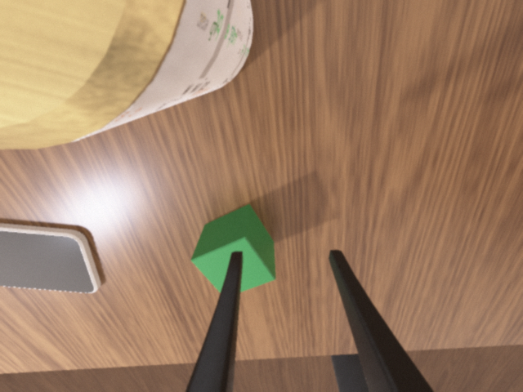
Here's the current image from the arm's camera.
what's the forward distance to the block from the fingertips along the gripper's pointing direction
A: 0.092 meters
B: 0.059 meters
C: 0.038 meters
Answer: C
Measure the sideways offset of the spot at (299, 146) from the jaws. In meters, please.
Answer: 0.015 meters right
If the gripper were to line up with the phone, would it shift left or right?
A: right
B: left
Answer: B
